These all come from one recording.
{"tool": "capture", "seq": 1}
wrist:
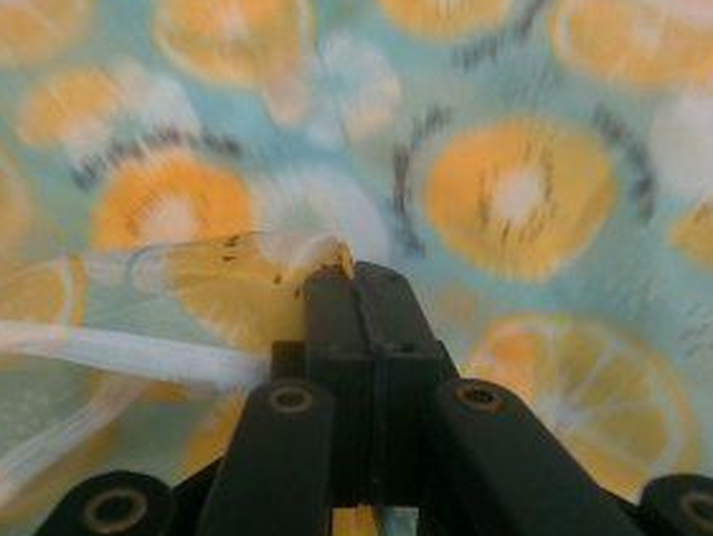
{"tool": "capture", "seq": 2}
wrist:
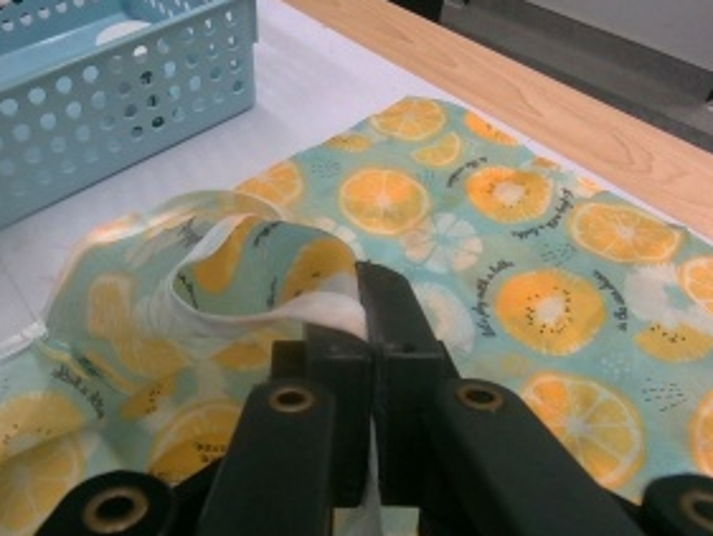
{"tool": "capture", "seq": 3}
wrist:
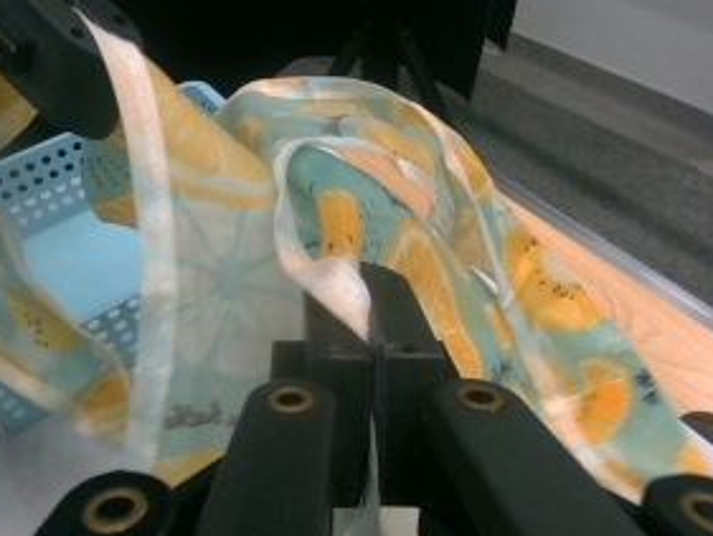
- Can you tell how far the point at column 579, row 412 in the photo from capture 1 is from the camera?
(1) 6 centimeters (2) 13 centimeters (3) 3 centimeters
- (2) 13 centimeters
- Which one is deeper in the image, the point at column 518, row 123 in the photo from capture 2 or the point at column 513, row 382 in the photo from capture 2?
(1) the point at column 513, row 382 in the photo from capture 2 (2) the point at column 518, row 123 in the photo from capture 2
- (2) the point at column 518, row 123 in the photo from capture 2
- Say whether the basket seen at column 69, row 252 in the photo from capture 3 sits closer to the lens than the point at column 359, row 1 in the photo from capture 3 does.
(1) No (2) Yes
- (2) Yes
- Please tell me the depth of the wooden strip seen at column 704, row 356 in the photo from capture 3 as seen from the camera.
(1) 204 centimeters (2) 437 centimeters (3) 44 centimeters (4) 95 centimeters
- (3) 44 centimeters
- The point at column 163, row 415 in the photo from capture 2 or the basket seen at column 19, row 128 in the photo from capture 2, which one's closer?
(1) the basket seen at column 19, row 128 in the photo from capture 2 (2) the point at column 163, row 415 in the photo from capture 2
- (2) the point at column 163, row 415 in the photo from capture 2
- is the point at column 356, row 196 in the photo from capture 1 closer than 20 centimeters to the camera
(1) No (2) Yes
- (2) Yes
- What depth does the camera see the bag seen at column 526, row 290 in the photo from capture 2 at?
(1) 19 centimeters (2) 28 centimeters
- (2) 28 centimeters
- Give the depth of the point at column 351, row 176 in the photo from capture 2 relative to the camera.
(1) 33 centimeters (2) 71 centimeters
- (1) 33 centimeters
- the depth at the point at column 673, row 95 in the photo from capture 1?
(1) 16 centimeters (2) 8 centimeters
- (1) 16 centimeters
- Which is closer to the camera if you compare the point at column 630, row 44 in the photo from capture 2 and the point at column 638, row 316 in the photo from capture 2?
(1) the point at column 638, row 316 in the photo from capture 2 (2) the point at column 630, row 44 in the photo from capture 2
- (1) the point at column 638, row 316 in the photo from capture 2
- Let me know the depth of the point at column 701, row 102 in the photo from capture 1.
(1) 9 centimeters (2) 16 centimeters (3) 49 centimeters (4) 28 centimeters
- (2) 16 centimeters
